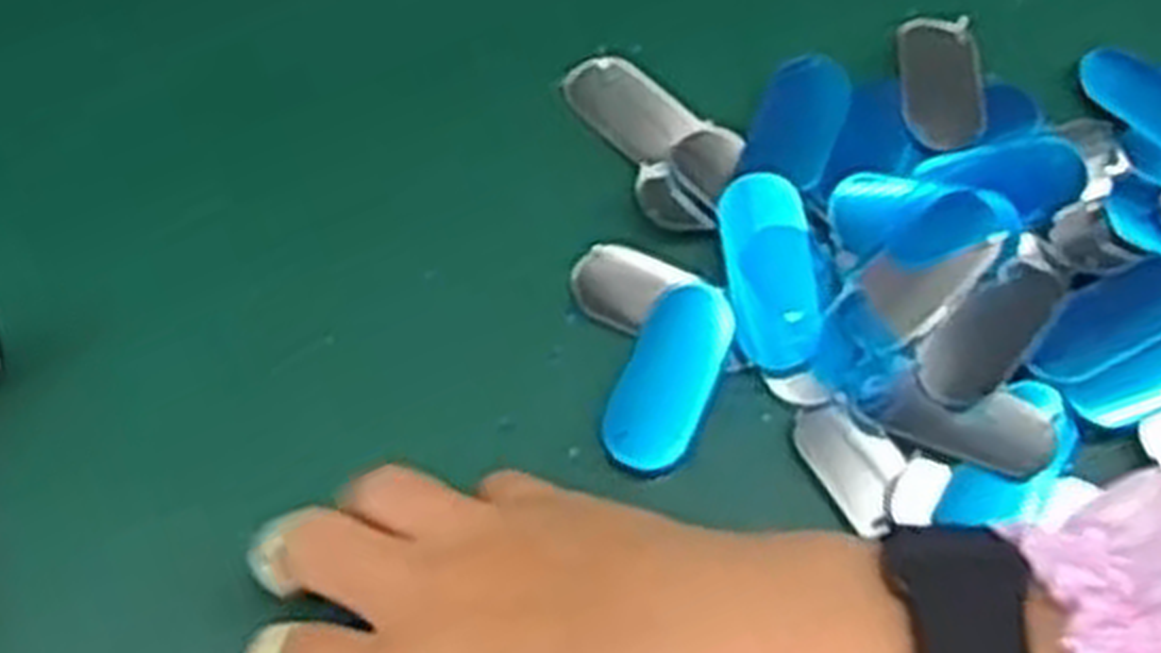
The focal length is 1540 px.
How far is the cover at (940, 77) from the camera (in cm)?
49.8
